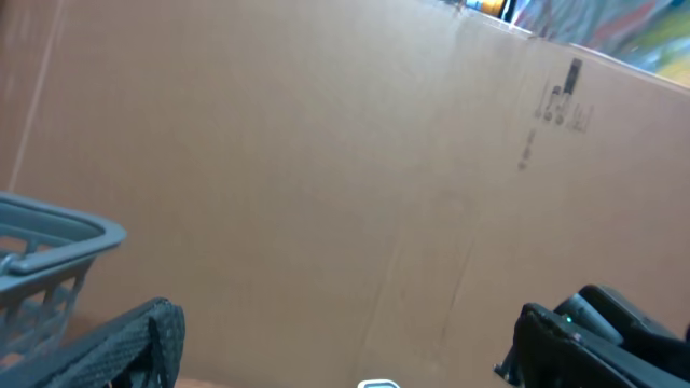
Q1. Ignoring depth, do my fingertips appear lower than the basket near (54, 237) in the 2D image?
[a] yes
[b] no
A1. [a] yes

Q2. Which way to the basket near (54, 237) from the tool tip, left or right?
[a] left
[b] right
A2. [a] left

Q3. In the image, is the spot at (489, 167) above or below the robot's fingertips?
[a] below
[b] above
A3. [b] above

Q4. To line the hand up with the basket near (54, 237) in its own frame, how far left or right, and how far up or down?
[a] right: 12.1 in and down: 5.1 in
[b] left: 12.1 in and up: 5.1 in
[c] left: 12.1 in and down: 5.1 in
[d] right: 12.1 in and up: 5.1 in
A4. [c] left: 12.1 in and down: 5.1 in

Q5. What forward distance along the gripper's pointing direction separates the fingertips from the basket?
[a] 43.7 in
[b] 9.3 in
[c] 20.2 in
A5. [b] 9.3 in

